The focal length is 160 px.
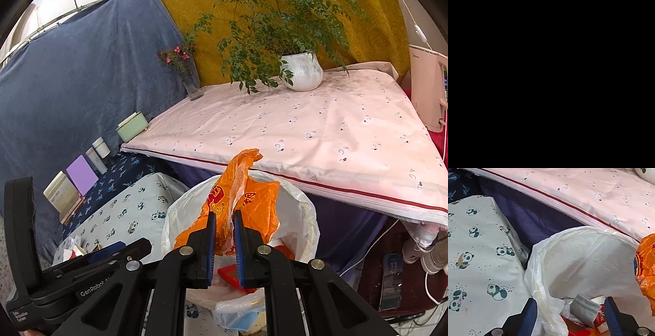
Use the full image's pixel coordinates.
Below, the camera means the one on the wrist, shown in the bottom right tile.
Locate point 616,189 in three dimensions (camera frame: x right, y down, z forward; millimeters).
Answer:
(178, -181, 413)

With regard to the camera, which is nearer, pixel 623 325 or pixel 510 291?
pixel 623 325

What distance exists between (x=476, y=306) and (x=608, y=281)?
30.8 centimetres

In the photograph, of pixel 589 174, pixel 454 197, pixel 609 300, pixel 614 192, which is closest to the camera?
pixel 609 300

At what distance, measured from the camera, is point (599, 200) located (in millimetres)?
340

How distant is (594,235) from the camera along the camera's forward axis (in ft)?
1.025

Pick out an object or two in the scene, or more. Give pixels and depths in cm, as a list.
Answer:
- white plastic bag (582, 255): 34.6 cm
- pink-cloth table (569, 173): 44.2 cm

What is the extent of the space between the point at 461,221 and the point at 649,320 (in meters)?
0.441

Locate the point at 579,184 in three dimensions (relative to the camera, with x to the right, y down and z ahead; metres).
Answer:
(0.069, -0.174, 0.389)

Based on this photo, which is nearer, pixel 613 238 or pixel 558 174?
pixel 613 238

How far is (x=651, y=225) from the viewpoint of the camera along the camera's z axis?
31.1 cm

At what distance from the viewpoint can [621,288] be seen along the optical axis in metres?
0.360

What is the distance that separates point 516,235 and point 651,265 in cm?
49.2

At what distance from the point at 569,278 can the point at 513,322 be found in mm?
315

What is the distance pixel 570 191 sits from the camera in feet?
1.128

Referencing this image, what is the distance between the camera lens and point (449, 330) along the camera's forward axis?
17.5 cm

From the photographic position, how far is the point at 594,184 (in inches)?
16.09

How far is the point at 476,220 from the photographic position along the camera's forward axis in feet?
1.066
